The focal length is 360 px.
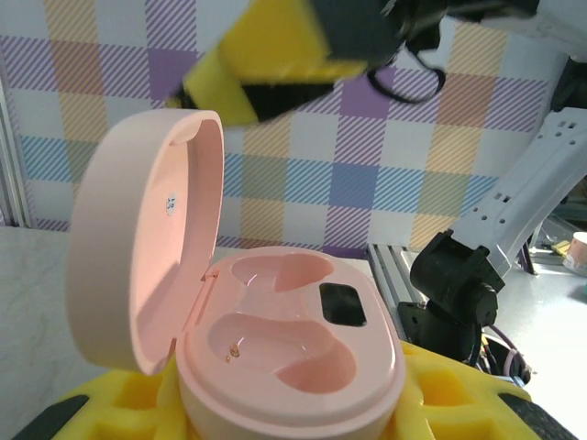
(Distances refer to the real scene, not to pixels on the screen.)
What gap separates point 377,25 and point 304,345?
0.439ft

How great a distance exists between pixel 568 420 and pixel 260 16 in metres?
0.487

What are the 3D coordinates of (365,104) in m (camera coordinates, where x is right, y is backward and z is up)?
(0.140, -0.651, 0.212)

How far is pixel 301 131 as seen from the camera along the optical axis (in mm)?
673

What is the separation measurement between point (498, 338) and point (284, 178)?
1.445ft

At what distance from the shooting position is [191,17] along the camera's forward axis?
613mm

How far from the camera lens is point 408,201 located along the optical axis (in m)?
0.711

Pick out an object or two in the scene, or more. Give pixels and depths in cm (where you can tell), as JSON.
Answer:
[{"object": "small dark window", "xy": [342, 304]}, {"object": "lid", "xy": [138, 247]}, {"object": "pink charging case", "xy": [292, 353], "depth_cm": 5.9}]

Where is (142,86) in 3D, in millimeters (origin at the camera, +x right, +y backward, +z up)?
(-268, -659, 248)

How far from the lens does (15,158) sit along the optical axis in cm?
70.3

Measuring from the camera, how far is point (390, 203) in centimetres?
71.5

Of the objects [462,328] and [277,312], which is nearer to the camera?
[277,312]

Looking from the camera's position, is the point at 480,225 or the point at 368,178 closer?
the point at 480,225

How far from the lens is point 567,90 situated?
15.76 inches

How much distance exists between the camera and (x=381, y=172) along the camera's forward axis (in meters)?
0.694

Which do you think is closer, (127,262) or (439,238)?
(127,262)

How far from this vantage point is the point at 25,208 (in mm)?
744

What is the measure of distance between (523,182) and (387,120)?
1.056 ft
